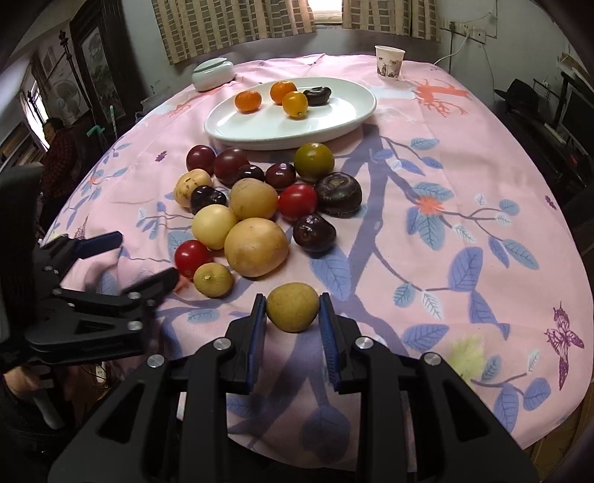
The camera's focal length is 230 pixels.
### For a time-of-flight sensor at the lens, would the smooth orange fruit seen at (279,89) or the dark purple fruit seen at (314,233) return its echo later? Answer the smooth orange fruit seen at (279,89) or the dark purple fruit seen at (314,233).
the smooth orange fruit

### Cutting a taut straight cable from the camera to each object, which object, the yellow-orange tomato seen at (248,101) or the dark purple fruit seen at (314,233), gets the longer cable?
the yellow-orange tomato

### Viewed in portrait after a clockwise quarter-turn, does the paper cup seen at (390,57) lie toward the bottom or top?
bottom

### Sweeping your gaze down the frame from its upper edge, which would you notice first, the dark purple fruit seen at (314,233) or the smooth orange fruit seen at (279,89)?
the smooth orange fruit

